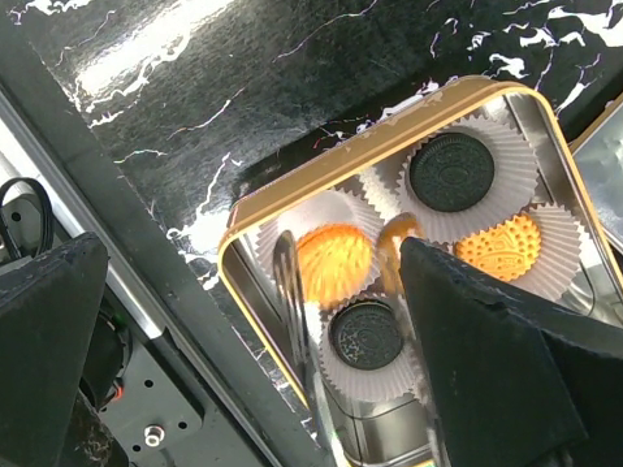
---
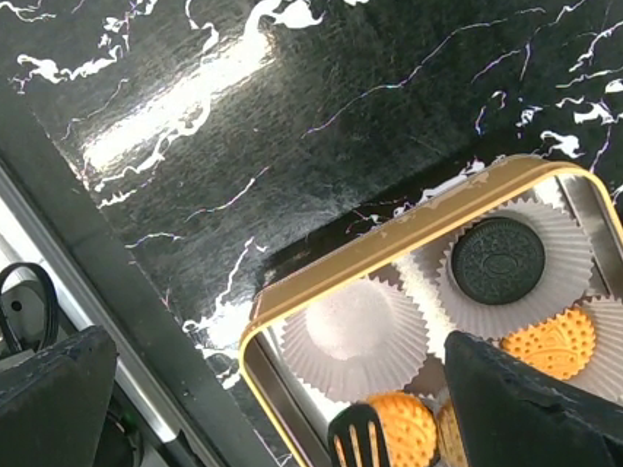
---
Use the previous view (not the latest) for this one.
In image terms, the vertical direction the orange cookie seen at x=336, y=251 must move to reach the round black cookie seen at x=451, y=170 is up.
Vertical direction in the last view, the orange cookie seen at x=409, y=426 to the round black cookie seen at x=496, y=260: up.
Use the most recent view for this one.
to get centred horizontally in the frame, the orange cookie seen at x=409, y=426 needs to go left.
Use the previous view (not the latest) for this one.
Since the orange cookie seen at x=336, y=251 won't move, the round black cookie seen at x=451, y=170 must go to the left in the image to meet it.
